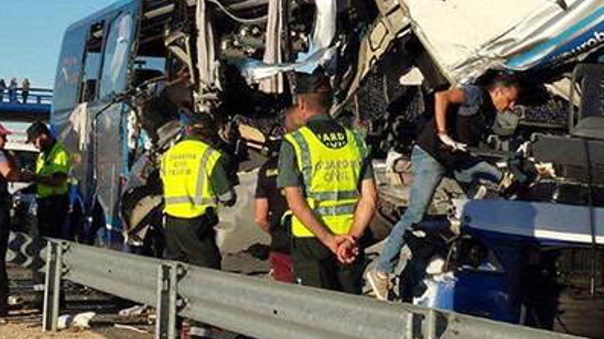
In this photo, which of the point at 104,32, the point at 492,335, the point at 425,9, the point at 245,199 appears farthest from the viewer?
the point at 104,32

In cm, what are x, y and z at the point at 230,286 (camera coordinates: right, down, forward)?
(-40, 66, 730)

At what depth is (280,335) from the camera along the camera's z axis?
6.70 meters

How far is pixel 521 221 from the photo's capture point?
691 cm

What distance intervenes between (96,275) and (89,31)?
5.22m

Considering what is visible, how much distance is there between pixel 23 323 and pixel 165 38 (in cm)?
291

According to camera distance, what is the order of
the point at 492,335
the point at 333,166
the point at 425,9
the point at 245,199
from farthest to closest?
the point at 245,199 > the point at 425,9 > the point at 333,166 > the point at 492,335

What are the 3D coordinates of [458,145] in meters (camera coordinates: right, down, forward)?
(0.95, -0.15, 7.72)

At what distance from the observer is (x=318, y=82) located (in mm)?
6719

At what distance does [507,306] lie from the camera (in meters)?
6.93

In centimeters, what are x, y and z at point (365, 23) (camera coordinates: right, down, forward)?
(45, -104, 902)

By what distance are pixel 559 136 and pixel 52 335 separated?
458cm

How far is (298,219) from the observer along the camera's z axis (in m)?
6.63

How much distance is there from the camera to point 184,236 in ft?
29.2

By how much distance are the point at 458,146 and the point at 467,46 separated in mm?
768

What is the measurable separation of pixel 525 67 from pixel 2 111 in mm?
52404

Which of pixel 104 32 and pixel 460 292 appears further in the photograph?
pixel 104 32

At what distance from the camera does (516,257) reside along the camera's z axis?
276 inches

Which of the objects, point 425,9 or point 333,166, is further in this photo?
point 425,9

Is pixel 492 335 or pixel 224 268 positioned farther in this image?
pixel 224 268

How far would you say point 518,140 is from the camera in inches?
326

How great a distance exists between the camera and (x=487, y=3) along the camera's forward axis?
26.5 feet

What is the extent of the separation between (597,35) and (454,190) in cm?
131
